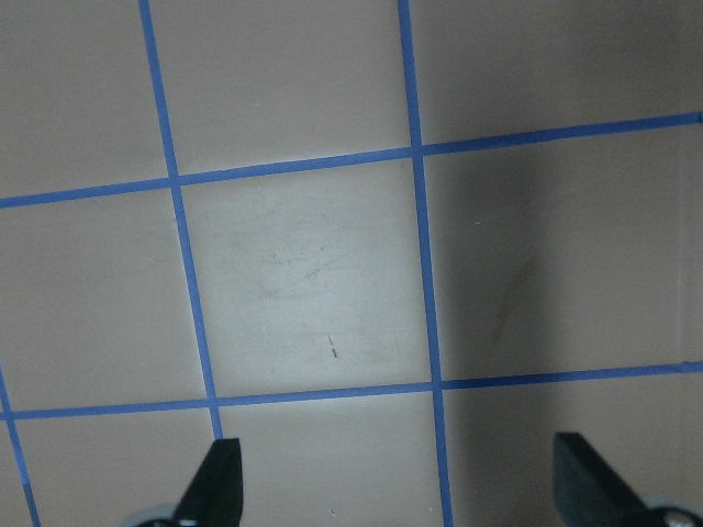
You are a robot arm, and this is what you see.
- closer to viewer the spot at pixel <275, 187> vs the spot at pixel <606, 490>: the spot at pixel <606, 490>
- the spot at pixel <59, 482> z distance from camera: 586 mm
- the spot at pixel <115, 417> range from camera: 563 mm
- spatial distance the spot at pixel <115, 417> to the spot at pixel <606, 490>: 563 mm
